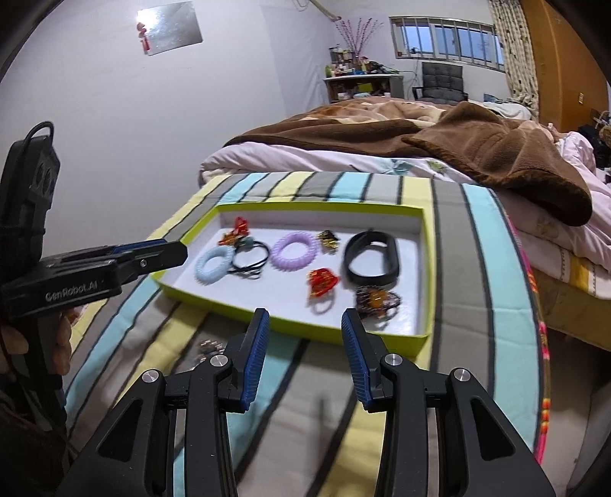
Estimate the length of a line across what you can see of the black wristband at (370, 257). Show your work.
Actual size: about 5.2 cm
Opposite edges: (343, 257), (398, 258)
Apparent size = sqrt((398 - 343)^2 + (258 - 257)^2) = 55 px
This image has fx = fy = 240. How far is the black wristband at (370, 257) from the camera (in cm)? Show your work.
Distance = focal length * actual size / apparent size = 240 * 5.2 / 55 = 22.7 cm
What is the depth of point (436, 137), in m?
0.490
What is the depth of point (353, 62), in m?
1.891
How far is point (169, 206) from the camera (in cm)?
122.2
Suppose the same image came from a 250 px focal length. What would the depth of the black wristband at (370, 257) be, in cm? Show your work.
Distance = focal length * actual size / apparent size = 250 * 5.2 / 55 = 23.6 cm
